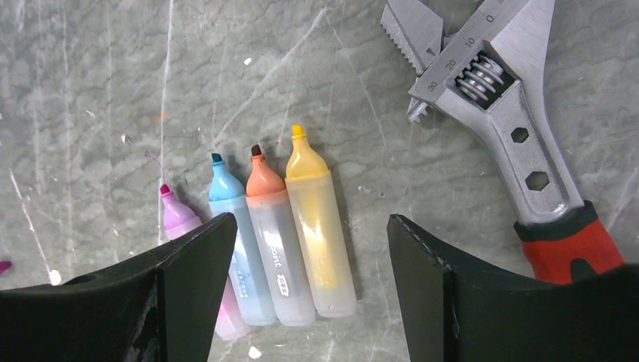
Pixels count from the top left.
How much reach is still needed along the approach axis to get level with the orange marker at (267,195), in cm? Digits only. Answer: 2.0
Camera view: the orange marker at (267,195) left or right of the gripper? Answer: left
